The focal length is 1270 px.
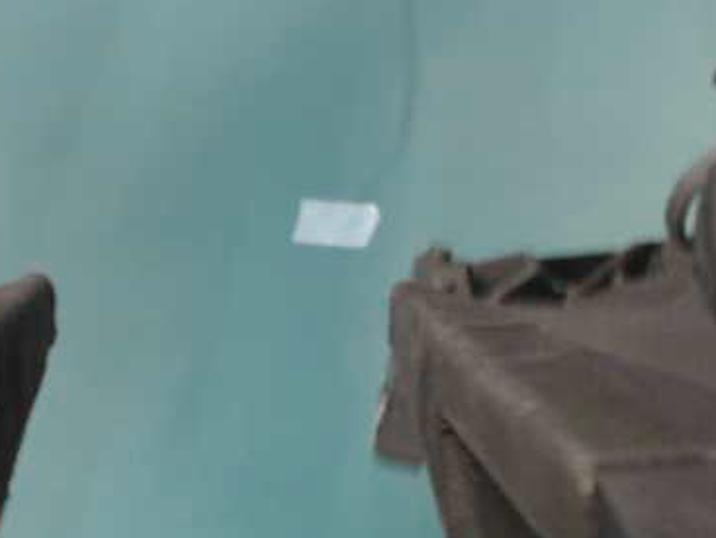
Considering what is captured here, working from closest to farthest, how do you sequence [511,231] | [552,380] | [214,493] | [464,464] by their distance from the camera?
[552,380] < [464,464] < [214,493] < [511,231]

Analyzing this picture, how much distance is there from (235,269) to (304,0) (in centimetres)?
12.9

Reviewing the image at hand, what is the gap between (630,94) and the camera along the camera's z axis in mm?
491

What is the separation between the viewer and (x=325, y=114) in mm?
471

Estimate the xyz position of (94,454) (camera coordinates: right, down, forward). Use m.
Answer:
(-0.081, 0.057, 0.386)

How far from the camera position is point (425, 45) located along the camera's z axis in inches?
19.47

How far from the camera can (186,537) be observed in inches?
14.76

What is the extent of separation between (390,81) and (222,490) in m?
0.178

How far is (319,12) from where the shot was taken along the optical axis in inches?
19.62

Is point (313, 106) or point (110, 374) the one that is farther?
point (313, 106)

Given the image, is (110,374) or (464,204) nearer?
(110,374)

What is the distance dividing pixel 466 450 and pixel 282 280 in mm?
300

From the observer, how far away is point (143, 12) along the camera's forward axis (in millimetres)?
488

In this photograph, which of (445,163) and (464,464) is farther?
(445,163)

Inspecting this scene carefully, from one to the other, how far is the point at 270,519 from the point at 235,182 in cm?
12.7

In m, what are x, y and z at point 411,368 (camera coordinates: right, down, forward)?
(0.006, 0.012, 0.150)

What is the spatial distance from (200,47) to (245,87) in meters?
0.026

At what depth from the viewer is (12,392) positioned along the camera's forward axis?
137 millimetres

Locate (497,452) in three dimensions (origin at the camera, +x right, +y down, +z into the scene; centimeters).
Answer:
(1.2, 1.6, 11.4)

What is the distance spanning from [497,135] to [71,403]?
18.6 cm

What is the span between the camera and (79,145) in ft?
1.477

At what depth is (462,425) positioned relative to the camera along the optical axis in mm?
128

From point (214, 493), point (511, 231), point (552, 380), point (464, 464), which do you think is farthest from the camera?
point (511, 231)
